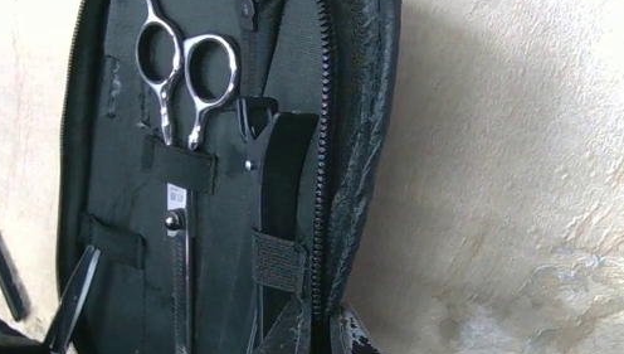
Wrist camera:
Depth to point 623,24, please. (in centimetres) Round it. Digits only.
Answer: 14
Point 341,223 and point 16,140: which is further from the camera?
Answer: point 16,140
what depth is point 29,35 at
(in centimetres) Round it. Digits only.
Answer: 30
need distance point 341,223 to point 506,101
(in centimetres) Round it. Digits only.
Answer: 6
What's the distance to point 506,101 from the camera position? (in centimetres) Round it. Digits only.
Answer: 16
